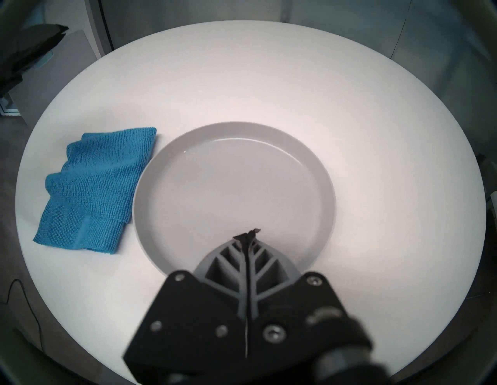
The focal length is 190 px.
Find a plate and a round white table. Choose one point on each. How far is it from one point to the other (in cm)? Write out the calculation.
Plate: pixel (234, 187), depth ≈ 19.8 cm
Round white table: pixel (241, 81), depth ≈ 32.0 cm
Difference in the image plane ≈ 18.7 cm
Depth difference = 32.0 − 19.8 = 12.2 cm
Distance = √(difference in the image plane² + depth difference²) = √(18.7² + 12.2²) = 22.3 cm
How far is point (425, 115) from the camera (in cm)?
30.0
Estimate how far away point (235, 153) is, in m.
0.223
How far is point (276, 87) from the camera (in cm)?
31.0
